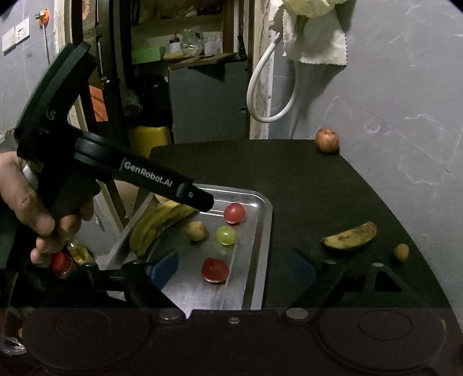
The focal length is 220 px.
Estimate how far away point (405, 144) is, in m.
0.30
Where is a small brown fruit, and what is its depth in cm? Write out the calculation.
Pixel: (196, 230)
Endpoints: (191, 221), (201, 240)
Span in pixels = sqrt((201 - 191)^2 + (240 - 221)^2) = 21 px
True span: about 2.8 cm
Depth = focal length * true span / span in pixels = 220 * 2.8 / 21 = 29.3 cm
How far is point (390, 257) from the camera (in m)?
0.27
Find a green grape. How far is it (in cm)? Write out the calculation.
Pixel: (226, 236)
Endpoints: (215, 236), (236, 236)
Span in pixels = 236 - 215 = 21 px
True span: about 2.9 cm
Depth = focal length * true span / span in pixels = 220 * 2.9 / 21 = 30.4 cm
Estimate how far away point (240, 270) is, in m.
0.27
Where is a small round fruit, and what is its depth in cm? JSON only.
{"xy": [401, 252], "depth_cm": 25.1}
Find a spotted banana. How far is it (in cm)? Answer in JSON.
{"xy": [352, 239], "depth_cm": 26.6}
